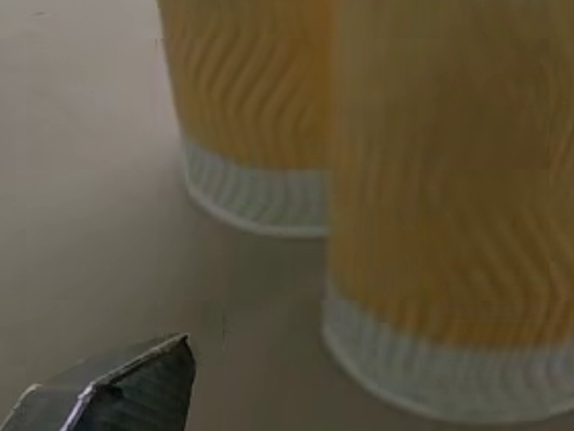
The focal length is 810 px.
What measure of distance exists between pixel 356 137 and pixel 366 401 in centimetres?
5.3

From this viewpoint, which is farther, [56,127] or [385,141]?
[56,127]

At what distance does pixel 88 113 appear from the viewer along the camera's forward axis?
0.250 metres

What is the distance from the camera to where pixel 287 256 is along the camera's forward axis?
192mm

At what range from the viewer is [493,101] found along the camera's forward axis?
0.116 m

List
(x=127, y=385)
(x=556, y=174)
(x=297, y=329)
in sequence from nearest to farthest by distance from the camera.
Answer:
1. (x=127, y=385)
2. (x=556, y=174)
3. (x=297, y=329)

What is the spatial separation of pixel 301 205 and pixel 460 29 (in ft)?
0.283

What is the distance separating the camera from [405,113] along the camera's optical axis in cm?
12.5

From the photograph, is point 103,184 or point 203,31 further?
point 103,184

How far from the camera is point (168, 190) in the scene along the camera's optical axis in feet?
0.714

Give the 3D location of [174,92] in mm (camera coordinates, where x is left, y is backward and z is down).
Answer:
(26, -202, -29)

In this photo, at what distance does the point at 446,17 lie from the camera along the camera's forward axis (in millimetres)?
114

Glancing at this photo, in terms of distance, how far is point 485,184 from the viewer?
122 mm

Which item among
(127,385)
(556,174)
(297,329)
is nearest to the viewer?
(127,385)

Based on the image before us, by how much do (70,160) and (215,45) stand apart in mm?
74

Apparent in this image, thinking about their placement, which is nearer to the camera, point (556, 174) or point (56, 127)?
point (556, 174)

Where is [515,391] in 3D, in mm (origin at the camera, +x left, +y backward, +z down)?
(-42, -144, 32)

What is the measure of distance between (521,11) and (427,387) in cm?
7.2

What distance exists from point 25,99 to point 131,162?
0.171 feet

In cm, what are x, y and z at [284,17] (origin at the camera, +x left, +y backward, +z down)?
(0.0, -16.8, -4.0)

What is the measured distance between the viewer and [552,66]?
113 mm

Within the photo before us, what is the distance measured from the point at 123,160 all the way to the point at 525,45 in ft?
0.465

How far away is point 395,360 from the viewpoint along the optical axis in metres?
0.150
